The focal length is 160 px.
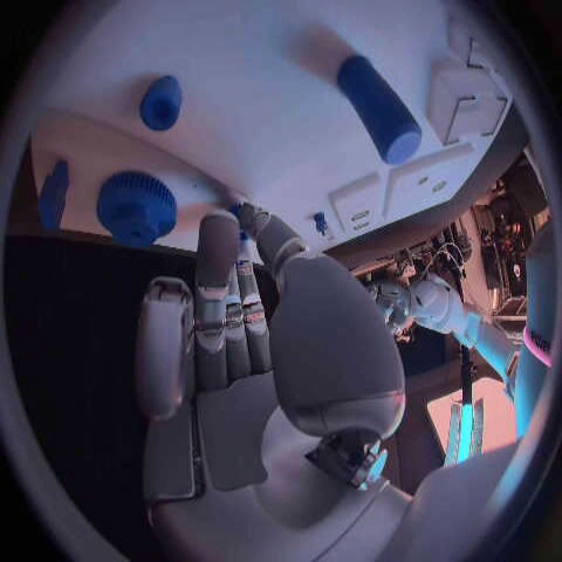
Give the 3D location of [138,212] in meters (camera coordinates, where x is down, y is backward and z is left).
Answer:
(-0.035, -0.075, 0.089)

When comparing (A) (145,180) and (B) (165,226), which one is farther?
(B) (165,226)

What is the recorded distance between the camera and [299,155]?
3.52 inches

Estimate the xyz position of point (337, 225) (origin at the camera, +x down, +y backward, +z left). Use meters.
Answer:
(-0.065, -0.213, -0.088)

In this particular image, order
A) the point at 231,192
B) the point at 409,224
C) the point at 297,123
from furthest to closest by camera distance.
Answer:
the point at 409,224, the point at 231,192, the point at 297,123

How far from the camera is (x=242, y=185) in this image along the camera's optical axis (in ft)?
0.34

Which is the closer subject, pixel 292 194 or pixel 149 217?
pixel 149 217

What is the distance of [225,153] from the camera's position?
7.3 centimetres

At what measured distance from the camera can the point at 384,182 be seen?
13.0 centimetres

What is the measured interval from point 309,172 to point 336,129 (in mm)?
38

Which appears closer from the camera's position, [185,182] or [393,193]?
[185,182]

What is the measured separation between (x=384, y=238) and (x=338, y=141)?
0.32 m

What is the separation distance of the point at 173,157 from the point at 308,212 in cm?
13.7

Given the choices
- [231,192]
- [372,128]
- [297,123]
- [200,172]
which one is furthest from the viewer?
[231,192]

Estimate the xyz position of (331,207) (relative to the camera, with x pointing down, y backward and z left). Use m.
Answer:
(-0.067, -0.166, -0.063)

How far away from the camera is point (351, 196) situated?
0.14 metres

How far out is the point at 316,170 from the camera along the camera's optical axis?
108mm

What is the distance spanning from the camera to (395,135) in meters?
0.03

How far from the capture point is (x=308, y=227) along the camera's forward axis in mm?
204

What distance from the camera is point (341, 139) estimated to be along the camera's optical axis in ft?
0.27

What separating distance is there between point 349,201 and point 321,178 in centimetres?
4.6

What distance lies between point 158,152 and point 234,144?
4.6cm

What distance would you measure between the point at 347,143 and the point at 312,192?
54 mm
